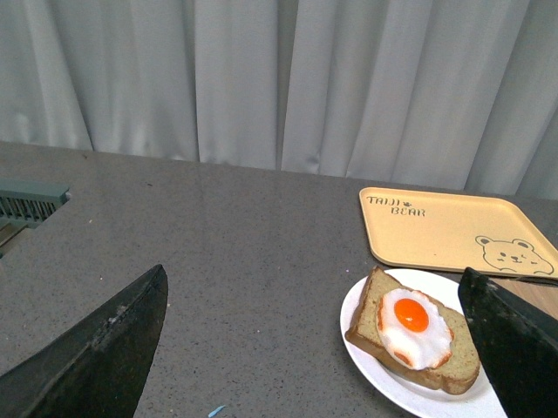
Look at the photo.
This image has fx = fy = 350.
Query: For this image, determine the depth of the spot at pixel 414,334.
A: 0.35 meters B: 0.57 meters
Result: A
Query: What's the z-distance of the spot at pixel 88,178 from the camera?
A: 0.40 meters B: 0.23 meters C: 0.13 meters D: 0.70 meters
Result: D
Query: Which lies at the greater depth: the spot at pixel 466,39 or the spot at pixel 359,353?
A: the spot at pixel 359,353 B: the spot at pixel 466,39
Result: B
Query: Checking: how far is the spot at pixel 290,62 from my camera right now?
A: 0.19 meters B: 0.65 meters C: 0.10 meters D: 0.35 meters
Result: B
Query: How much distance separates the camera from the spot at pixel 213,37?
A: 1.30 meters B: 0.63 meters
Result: B
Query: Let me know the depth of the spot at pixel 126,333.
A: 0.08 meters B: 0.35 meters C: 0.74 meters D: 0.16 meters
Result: A
